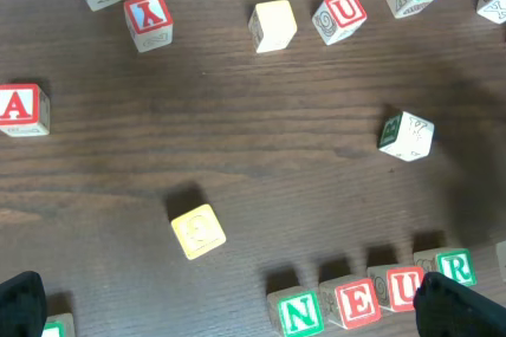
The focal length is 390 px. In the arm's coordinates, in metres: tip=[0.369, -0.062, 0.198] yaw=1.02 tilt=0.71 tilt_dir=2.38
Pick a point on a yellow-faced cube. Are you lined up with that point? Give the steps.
Yellow-faced cube: at (199, 233)
Going straight down, the gripper lands at: (177, 265)
Offset right in the picture ~ 0.013 m
Offset up in the picture ~ 0.022 m
Picture right, in the arm's axes = (cos(yaw), sin(yaw)) = (cos(1.02), sin(1.02)) = (0.523, 0.852)
Picture up, in the arm's axes = (-sin(yaw), cos(yaw)) = (-0.852, 0.523)
Move = offset right * picture right + offset up * picture up = 0.013 * (0.523, 0.852) + 0.022 * (-0.852, 0.523) = (-0.012, 0.023) m
Target = tip + move = (0.369, -0.062) + (-0.012, 0.023) = (0.357, -0.039) m
Distance to move = sqrt((-0.012)**2 + 0.023**2) = 0.026 m
Lined up (within 0.02 m)? 0.026 >= 0.02, so no
